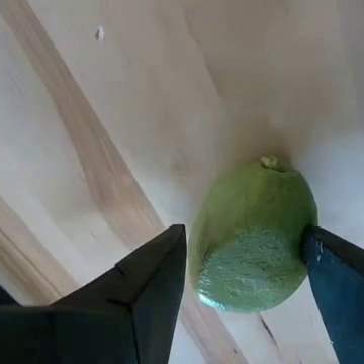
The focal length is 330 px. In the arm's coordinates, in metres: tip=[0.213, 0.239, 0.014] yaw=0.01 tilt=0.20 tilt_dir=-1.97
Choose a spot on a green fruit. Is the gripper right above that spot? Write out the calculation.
Green fruit: pixel (251, 236)
Spot straight below the gripper: (250, 242)
Error right in the image ≈ -0.001 m
Error up in the image ≈ 0.008 m
Image right, in the arm's axes = (cos(yaw), sin(yaw)) = (cos(0.01), sin(0.01)) = (1.000, 0.010)
Image up, in the arm's axes = (-sin(yaw), cos(yaw)) = (-0.010, 1.000)
Move = error right × image right + error up × image up = -0.001 × (1.000, 0.010) + 0.008 × (-0.010, 1.000) = (-0.001, 0.008) m
New position = tip + move = (0.213, 0.239) + (-0.001, 0.008) = (0.212, 0.247) m
Length of the move = √((-0.001)² + 0.008²) = 0.008 m
Lined up (within 0.02 m)? 0.008 < 0.02, so yes
